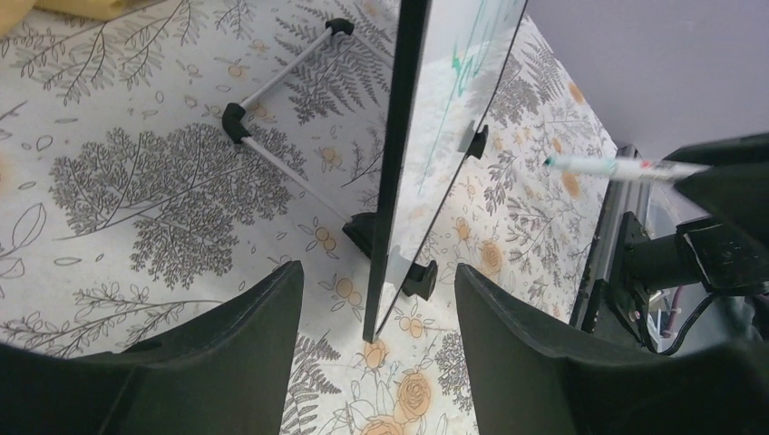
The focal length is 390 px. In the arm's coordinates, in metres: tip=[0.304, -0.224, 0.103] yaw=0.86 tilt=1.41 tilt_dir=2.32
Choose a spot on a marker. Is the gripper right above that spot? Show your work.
Marker: at (617, 167)
Spot straight below the gripper: (380, 270)
Gap right in the image ~ 0.085 m
Gap up in the image ~ 0.050 m
Image right, in the arm's axes = (cos(yaw), sin(yaw)) = (cos(0.86), sin(0.86)) = (0.652, 0.758)
Image up, in the arm's axes = (-sin(yaw), cos(yaw)) = (-0.758, 0.652)
Move = gap right * image right + gap up * image up = 0.085 * (0.652, 0.758) + 0.050 * (-0.758, 0.652) = (0.018, 0.097) m
Target = tip + move = (0.304, -0.224) + (0.018, 0.097) = (0.322, -0.127) m
Length of the move = sqrt(0.018**2 + 0.097**2) = 0.099 m
Lined up (within 0.02 m)? 0.099 >= 0.02, so no
